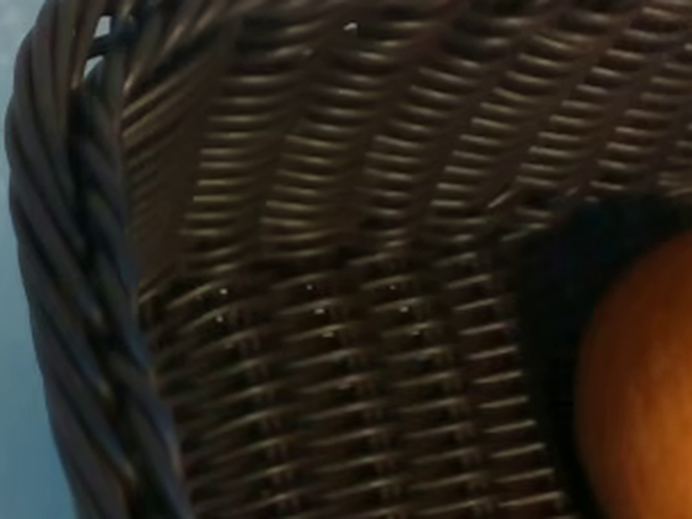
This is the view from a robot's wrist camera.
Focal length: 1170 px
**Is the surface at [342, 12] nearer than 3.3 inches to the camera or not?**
no

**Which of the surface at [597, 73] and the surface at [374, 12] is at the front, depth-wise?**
In the depth comparison of the surface at [597, 73] and the surface at [374, 12], the closer one is the surface at [374, 12].

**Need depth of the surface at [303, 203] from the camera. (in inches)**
Seen from the camera, the surface at [303, 203] lies at a depth of 9.2 inches.

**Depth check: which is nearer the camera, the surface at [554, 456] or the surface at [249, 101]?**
In this photo, of the surface at [554, 456] and the surface at [249, 101], the one closer to the camera is the surface at [249, 101].

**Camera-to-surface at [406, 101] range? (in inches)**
In camera coordinates, the surface at [406, 101] has a depth of 8.4 inches.

